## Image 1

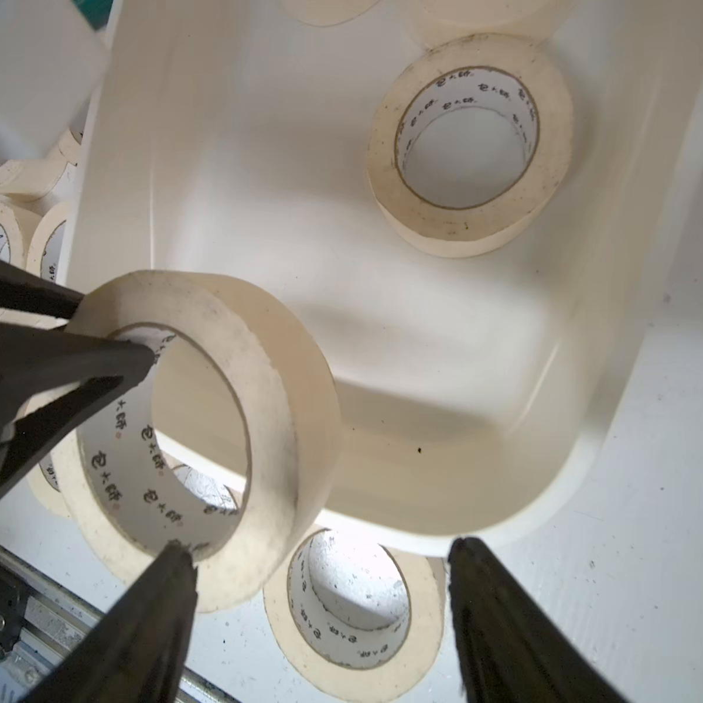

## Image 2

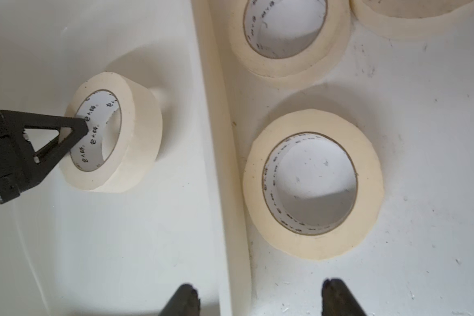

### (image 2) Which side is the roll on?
right

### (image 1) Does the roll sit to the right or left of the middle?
right

